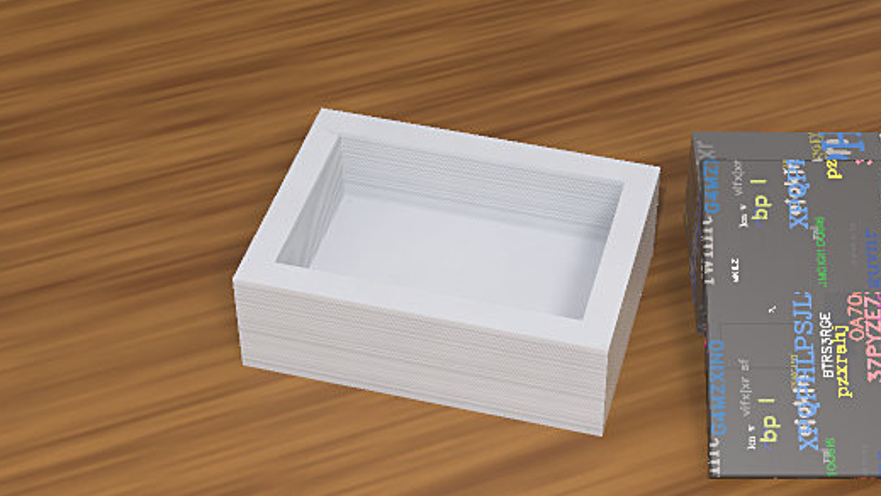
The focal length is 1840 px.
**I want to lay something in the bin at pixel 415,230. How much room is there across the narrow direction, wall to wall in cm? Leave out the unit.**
5.3

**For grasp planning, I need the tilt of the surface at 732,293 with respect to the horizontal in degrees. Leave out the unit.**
33

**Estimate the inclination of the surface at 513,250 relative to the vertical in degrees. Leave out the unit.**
90

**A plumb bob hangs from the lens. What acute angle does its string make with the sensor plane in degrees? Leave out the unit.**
44

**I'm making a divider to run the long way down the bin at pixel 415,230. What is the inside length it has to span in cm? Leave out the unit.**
8.0

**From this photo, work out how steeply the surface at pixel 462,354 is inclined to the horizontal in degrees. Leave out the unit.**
90

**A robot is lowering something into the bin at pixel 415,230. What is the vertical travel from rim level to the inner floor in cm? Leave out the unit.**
2.4

